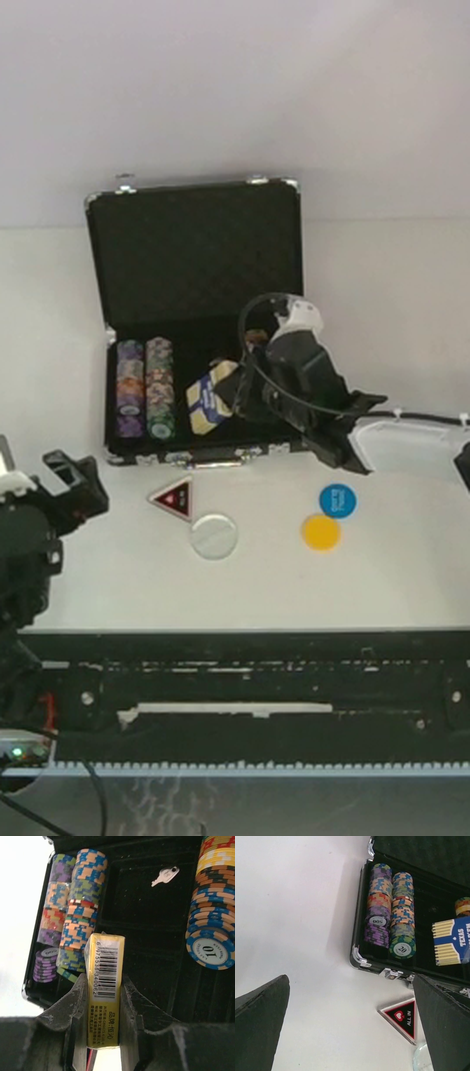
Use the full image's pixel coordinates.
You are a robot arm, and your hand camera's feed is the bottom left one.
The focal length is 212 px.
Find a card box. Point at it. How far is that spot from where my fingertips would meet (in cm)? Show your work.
Where the fingertips would meet: at (105, 977), depth ≈ 14.9 cm
Card box: at (106, 968), depth ≈ 12.2 cm
Forward = object depth - fingertip depth = 12.2 - 14.9 = -2.7 cm
Right of the fingertips ≈ 0.1 cm
Down from the fingertips ≈ -0.8 cm
Distance = sqrt(forward^2 + right^2 + down^2) = sqrt((-2.7)^2 + 0.1^2 + (-0.8)^2) = 2.8 cm
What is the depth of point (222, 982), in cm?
17.6
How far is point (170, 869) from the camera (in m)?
0.218
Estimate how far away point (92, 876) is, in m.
0.235
